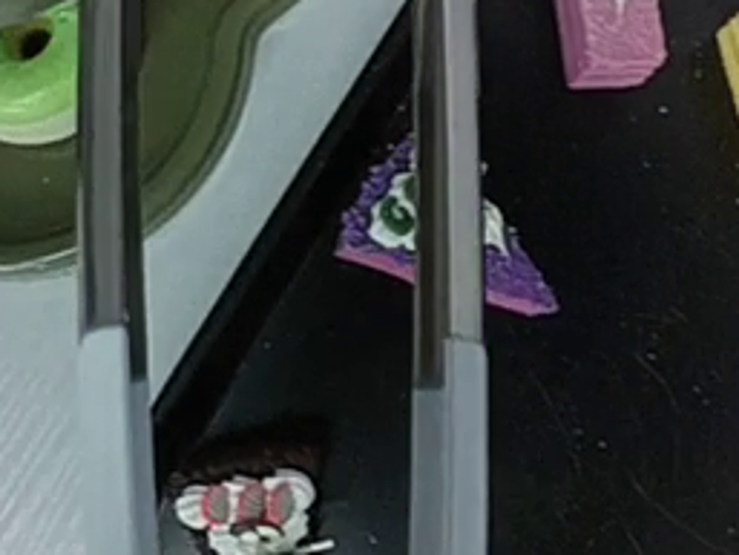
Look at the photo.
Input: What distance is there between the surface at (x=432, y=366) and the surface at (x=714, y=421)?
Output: 28.1 cm
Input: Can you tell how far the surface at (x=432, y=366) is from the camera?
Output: About 8.3 cm from the camera.
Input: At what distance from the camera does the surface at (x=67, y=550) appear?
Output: The depth is 32.6 cm.
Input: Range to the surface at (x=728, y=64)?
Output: About 33.8 cm from the camera.
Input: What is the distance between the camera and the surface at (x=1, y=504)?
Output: Close to 32.7 cm.
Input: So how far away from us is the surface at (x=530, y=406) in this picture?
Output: 33.4 cm or so.
